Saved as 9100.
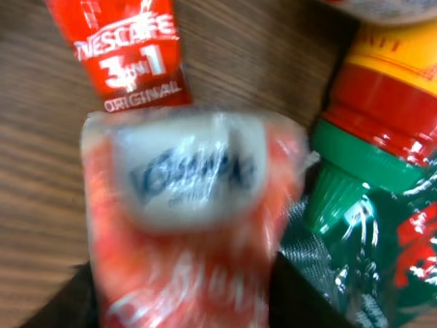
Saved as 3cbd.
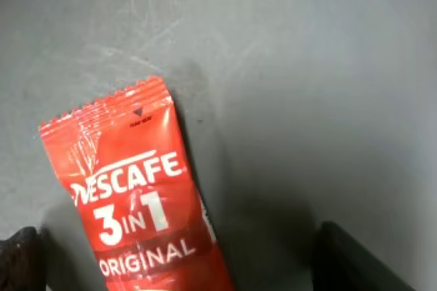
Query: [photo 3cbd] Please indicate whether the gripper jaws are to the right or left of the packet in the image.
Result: right
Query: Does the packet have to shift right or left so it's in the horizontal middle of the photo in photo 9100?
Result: right
